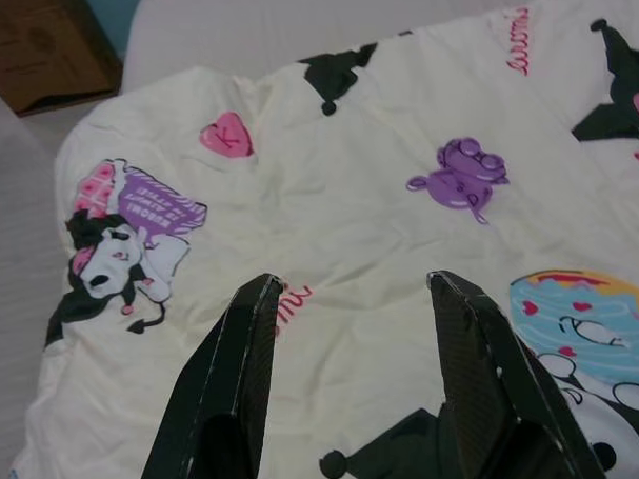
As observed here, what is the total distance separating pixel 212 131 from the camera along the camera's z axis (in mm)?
535

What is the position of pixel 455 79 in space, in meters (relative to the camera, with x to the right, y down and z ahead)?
(0.173, -0.203, 0.548)

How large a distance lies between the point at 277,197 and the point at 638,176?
1.219ft

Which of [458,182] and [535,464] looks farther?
[458,182]

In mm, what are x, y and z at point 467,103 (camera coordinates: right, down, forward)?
(180, -164, 522)

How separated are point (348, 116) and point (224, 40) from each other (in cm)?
40.4

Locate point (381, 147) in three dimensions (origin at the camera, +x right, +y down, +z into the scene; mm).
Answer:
(72, -104, 497)

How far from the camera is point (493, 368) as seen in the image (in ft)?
0.248

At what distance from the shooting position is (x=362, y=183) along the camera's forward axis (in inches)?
18.51

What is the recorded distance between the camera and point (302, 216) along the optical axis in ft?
1.485

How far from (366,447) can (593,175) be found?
357 millimetres

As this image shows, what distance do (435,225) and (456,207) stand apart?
0.105 feet

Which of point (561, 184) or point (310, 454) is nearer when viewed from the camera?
point (310, 454)

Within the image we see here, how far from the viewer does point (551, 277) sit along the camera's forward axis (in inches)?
14.78

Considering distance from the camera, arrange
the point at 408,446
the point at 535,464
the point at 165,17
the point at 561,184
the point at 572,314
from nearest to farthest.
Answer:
the point at 535,464 < the point at 408,446 < the point at 572,314 < the point at 561,184 < the point at 165,17

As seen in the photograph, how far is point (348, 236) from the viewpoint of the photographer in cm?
43.1

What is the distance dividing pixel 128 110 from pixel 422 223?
16.41 inches

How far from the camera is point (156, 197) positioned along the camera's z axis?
0.483 meters

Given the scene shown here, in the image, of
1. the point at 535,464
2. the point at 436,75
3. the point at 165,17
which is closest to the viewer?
the point at 535,464

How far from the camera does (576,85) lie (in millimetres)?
518

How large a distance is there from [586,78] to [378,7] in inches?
17.30

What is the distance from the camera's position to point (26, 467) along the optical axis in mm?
376

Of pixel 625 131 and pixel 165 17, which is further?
pixel 165 17
